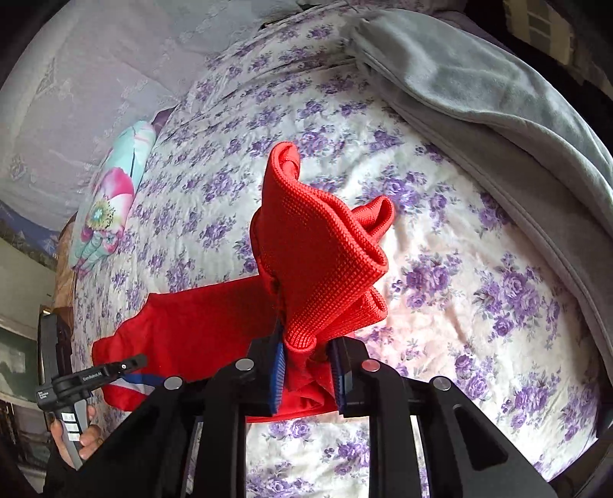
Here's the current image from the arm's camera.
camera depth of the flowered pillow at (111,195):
43 cm.
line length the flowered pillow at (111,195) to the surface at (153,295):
35 cm.
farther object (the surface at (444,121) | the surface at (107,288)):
The surface at (107,288).
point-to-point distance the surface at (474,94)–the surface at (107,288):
78 cm.
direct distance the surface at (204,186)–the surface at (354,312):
38 cm.
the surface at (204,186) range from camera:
37 cm.
